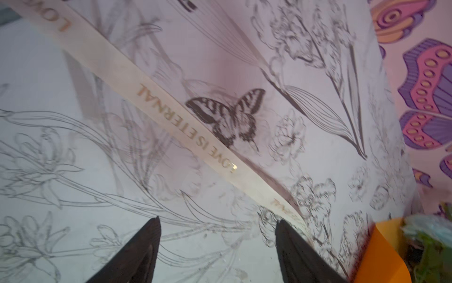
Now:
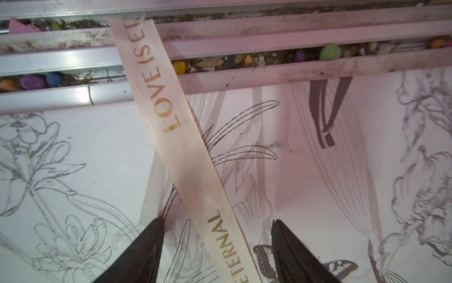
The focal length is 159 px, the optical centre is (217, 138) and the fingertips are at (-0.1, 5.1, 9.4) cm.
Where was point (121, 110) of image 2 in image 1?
[17, 29]
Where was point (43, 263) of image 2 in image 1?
[15, 188]
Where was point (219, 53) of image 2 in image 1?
out of view
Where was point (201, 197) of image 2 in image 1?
[122, 77]
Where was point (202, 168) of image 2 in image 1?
[109, 54]
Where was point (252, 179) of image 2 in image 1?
[153, 51]
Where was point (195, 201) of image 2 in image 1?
[119, 82]
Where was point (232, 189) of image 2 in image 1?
[143, 63]
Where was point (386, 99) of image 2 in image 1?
out of view
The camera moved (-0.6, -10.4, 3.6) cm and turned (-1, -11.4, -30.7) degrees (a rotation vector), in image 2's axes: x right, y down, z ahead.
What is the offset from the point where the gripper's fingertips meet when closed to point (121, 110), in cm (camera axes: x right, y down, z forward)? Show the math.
Same point in image 1: (17, 29)
Lens distortion: small
Corrected for the turn = (17, 29) rotated by (1, 11.4, 30.7) degrees = (146, -25)
Parallax in y = -25 - 110 = -135 px
Pixels from centre = -25 - 138 = -163 px
Depth = (focal length * move down - pixels from centre * move ahead) / parallax = (159 * (-10.4) - (-163) * 3.6) / (-135) = (-1653.6 - (-586.8)) / (-135) = -1066.8 / (-135) = 7.9 cm
Right of the camera = (x - centre x) * depth / focal length = (121 - 217) * 7.9 / 159 = -4.8 cm
Down from the camera = (y - centre y) * depth / focal length = (110 - 138) * 7.9 / 159 = -1.4 cm
Offset = (right, down, depth) - fingertips = (-4.8, -1.4, 7.9) - (-0.1, 5.1, 9.4) = (-4.7, -6.5, -1.5) cm
Between the fingers? no
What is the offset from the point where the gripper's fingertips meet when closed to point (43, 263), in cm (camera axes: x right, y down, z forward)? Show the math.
Same point in image 1: (15, 188)
Lens distortion: small
Corrected for the turn = (15, 188) rotated by (1, 11.4, 30.7) degrees = (84, 94)
Parallax in y = 94 - 263 = -169 px
Pixels from centre = 94 - 138 = -44 px
Depth = (focal length * move down - pixels from centre * move ahead) / parallax = (159 * (-10.4) - (-44) * 3.6) / (-169) = (-1653.6 - (-158.4)) / (-169) = -1495.2 / (-169) = 8.8 cm
Right of the camera ≈ -9.7 cm
Down from the camera ≈ 6.5 cm
Offset = (right, down, depth) - fingertips = (-9.7, 6.5, 8.8) - (-0.1, 5.1, 9.4) = (-9.6, 1.4, -0.6) cm
Between the fingers? no
